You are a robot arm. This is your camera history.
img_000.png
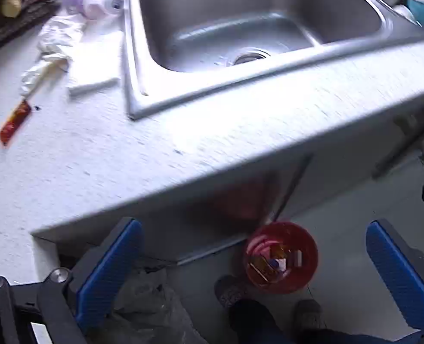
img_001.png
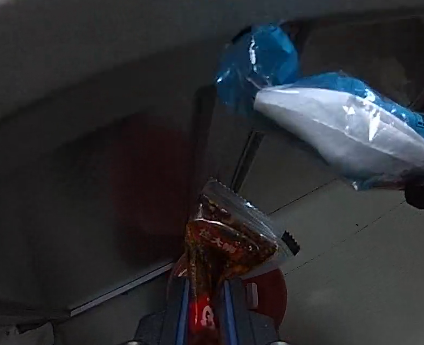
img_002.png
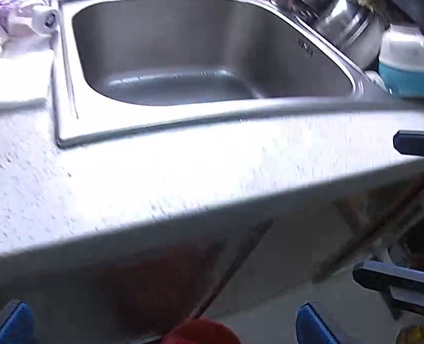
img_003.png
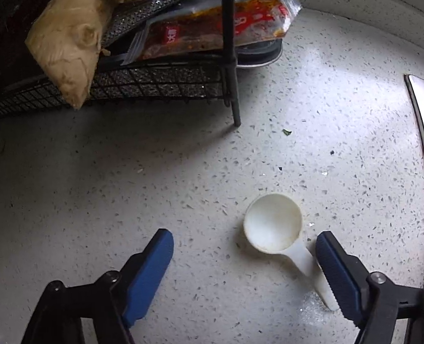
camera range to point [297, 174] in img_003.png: 0.12 m
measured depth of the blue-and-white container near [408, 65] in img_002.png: 0.42 m
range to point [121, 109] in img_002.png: 0.27 m
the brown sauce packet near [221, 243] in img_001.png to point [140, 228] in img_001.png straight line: 0.28 m
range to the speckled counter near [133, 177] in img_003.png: 0.14 m
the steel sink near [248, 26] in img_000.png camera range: 0.58 m
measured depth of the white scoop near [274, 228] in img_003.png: 0.10 m
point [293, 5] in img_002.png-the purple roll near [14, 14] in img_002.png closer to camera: the purple roll near [14, 14] in img_002.png
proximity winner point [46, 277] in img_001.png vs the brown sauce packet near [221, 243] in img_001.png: the brown sauce packet near [221, 243] in img_001.png
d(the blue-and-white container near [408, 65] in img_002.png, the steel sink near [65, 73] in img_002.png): 0.50 m
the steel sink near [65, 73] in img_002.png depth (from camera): 0.29 m
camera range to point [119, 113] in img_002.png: 0.26 m
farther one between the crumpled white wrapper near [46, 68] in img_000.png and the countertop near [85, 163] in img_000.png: the crumpled white wrapper
